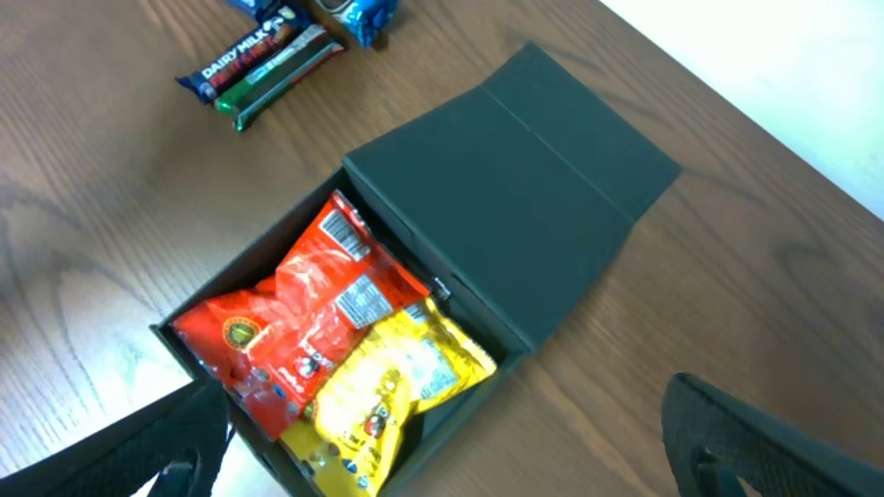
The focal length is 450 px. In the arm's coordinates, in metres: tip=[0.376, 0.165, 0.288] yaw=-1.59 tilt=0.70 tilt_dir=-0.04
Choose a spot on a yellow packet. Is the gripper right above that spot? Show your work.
Yellow packet: at (416, 363)
Spot straight below the gripper: (432, 383)
Gap right in the image ≈ -0.012 m
Gap up in the image ≈ 0.015 m
Image right, in the arm's axes = (cos(yaw), sin(yaw)) = (cos(-1.59), sin(-1.59)) = (-0.019, -1.000)
Image up, in the arm's axes = (-sin(yaw), cos(yaw)) = (1.000, -0.019)
Move = gap right × image right + gap up × image up = -0.012 × (-0.019, -1.000) + 0.015 × (1.000, -0.019) = (0.015, 0.012) m
Goal = tip + move = (0.376, 0.165) + (0.015, 0.012) = (0.391, 0.177) m
Length of the move = √(0.015² + 0.012²) = 0.019 m
Lined up (within 0.02 m)? 0.019 < 0.02, so yes
